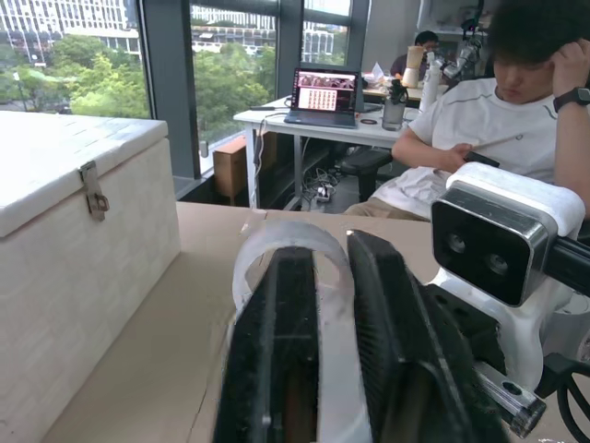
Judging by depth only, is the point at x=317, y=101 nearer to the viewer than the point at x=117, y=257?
Nope
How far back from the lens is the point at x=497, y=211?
Around 5.0 inches
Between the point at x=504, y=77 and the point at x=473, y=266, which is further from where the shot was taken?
The point at x=504, y=77
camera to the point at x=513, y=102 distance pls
Around 40.7 inches
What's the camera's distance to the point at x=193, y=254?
Around 18.4 inches
